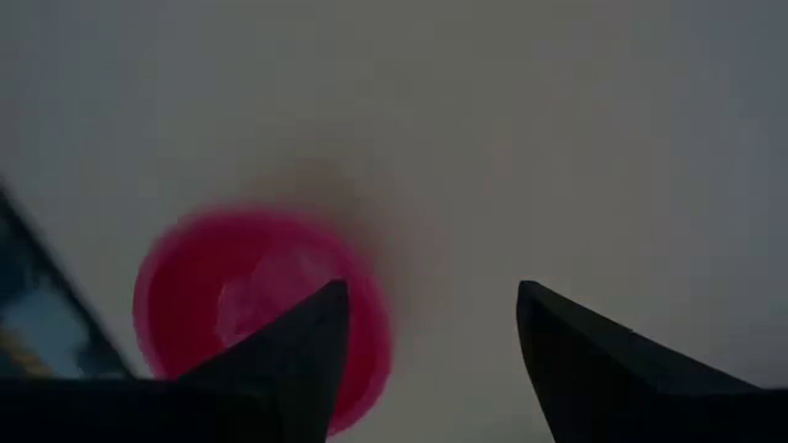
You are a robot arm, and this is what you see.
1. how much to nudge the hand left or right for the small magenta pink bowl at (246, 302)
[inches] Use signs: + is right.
-3.9
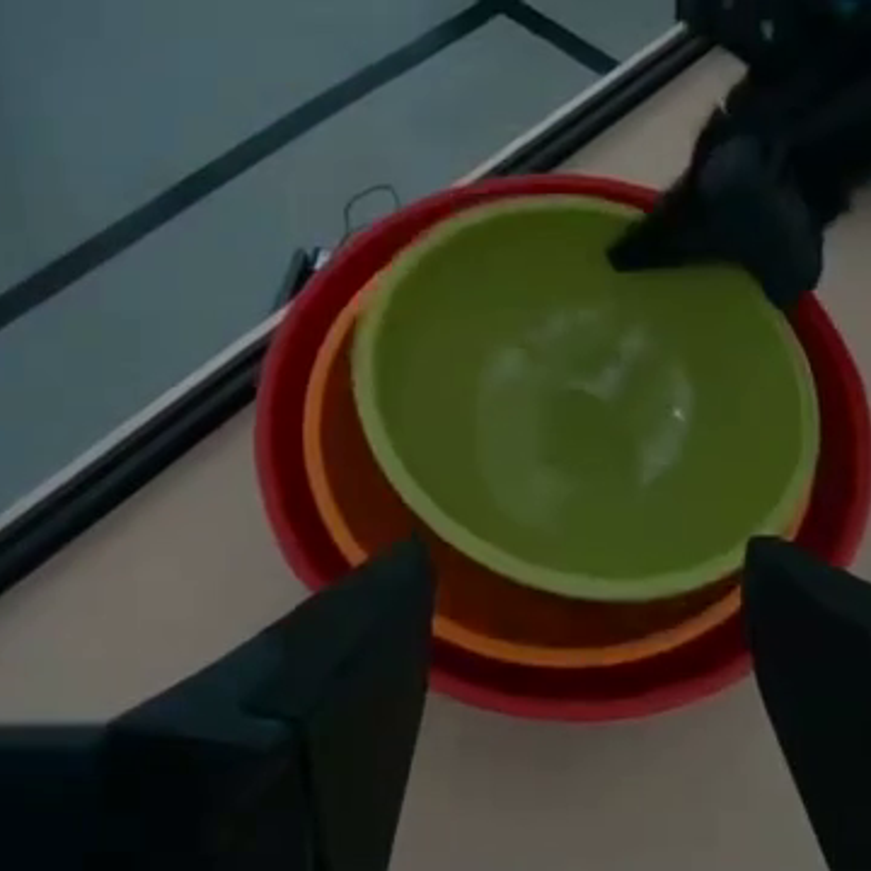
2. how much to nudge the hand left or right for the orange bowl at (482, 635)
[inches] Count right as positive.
-1.2
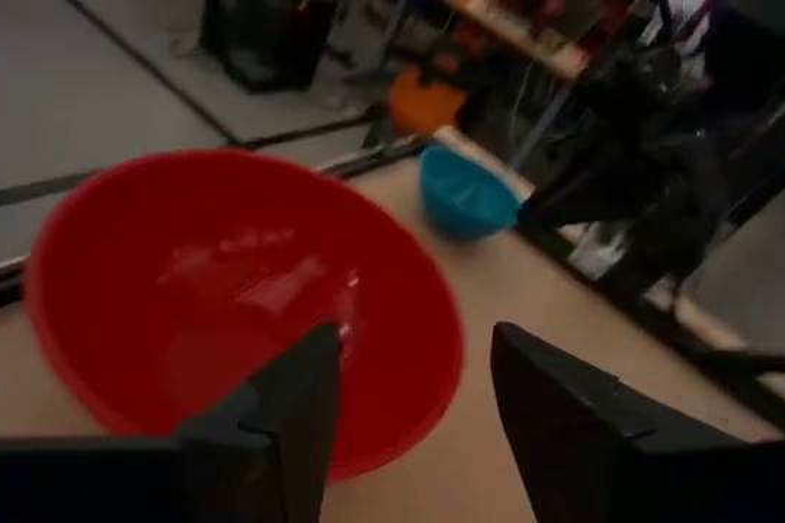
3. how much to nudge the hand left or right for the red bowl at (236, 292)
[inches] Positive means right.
-4.9
